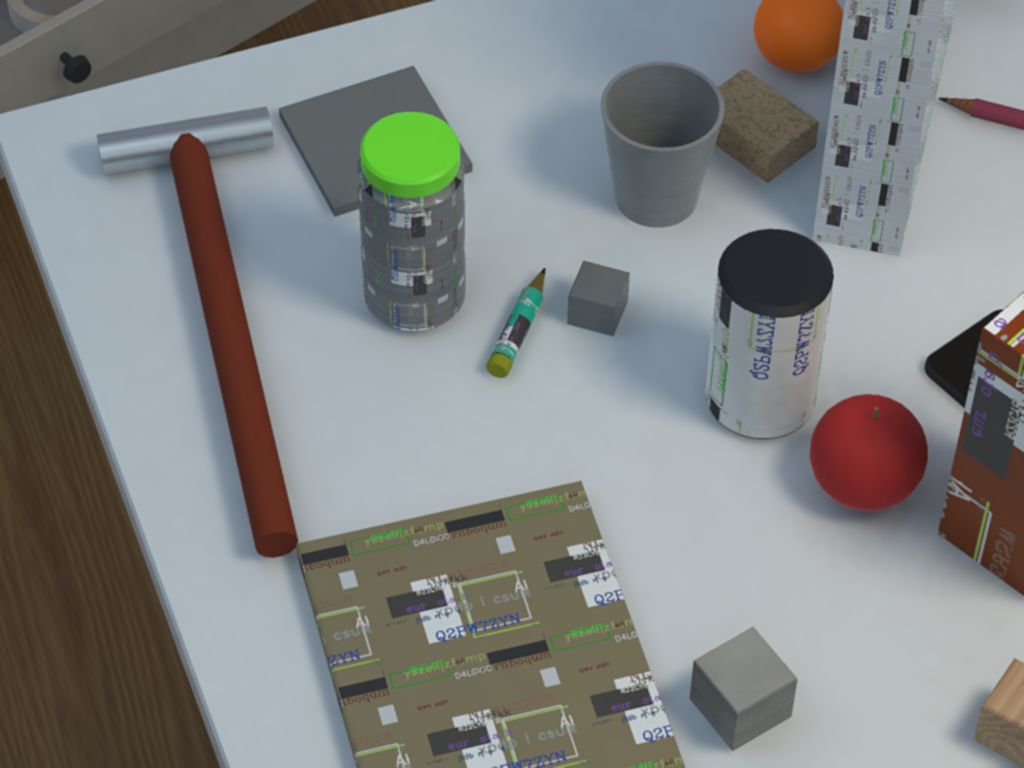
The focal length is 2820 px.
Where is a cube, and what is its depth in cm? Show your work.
Pixel: (598, 298)
Opposite edges: (589, 329), (606, 266)
Apparent size = √((606 − 589)² + (329 − 266)²) = 65 px
Physical size ≈ 4.0 cm
Distance from the camera = focal length × physical size ÷ apparent size = 2820 × 4.0 ÷ 65 = 173.5 cm
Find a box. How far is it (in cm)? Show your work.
Pixel: (763, 127)
Opposite edges: (724, 103), (800, 157)
Apparent size = √((800 − 724)² + (157 − 103)²) = 93 px
Physical size ≈ 6.0 cm
Distance from the camera = focal length × physical size ÷ apparent size = 2820 × 6.0 ÷ 93 = 181.9 cm
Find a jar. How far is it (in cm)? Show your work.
Pixel: (412, 221)
Opposite edges: (360, 221), (464, 221)
Apparent size = 464 − 360 = 104 px
Physical size ≈ 6.1 cm
Distance from the camera = focal length × physical size ÷ apparent size = 2820 × 6.1 ÷ 104 = 165.4 cm
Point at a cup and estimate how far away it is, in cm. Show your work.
Pixel: (660, 122)
Opposite edges: (629, 218), (675, 63)
Apparent size = √((675 − 629)² + (218 − 63)²) = 162 px
Physical size ≈ 10.2 cm
Distance from the camera = focal length × physical size ÷ apparent size = 2820 × 10.2 ÷ 162 = 177.6 cm
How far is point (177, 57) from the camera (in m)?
2.785
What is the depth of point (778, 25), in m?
1.827
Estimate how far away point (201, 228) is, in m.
1.743
